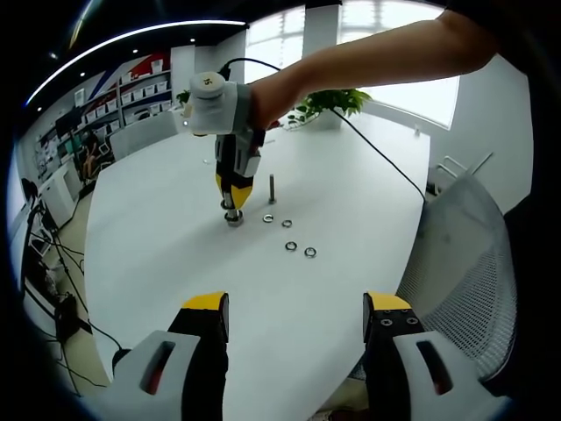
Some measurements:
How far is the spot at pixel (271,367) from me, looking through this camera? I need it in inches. Roughly 5.8 inches.
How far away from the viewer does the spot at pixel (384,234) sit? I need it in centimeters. It's roughly 31.0 centimeters from the lens.
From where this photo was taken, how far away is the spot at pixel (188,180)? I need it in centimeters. Around 43.2 centimeters.
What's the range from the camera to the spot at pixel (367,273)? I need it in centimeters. Somewhere near 24.7 centimeters.
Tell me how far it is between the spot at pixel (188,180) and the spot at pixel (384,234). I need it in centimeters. I'd say 47.5 centimeters.
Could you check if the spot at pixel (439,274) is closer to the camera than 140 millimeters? no
